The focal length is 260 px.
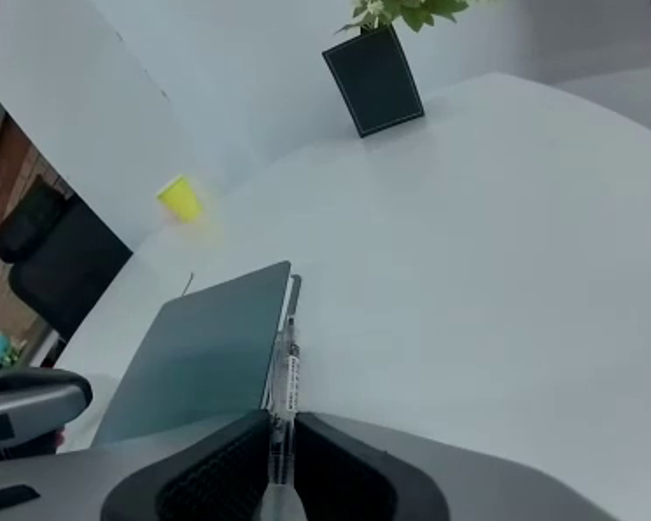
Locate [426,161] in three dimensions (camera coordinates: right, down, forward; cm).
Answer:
(9.1, -8.8, 22.8)

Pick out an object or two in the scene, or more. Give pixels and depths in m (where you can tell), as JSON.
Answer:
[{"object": "grey notebook", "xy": [202, 348], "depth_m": 0.147}, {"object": "clear pen", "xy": [280, 397]}]

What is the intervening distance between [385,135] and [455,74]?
0.768 ft

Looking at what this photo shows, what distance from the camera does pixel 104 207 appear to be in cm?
53.1

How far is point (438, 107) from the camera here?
0.319 m

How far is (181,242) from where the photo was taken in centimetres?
38.7

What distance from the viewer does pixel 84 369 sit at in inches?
9.31

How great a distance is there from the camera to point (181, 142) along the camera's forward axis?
0.433 metres

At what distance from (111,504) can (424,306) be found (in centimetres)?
13.6

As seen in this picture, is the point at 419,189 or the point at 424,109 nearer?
the point at 419,189

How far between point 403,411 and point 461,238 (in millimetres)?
101

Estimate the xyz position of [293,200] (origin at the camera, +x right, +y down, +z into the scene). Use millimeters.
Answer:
(-35, -69, 292)

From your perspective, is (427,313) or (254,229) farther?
(254,229)

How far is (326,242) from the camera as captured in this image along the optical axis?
0.663 feet

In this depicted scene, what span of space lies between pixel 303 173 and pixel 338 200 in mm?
122

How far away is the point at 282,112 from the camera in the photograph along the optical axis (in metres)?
0.557

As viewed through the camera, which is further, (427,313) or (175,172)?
(175,172)

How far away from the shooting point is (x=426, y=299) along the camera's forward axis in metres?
0.128
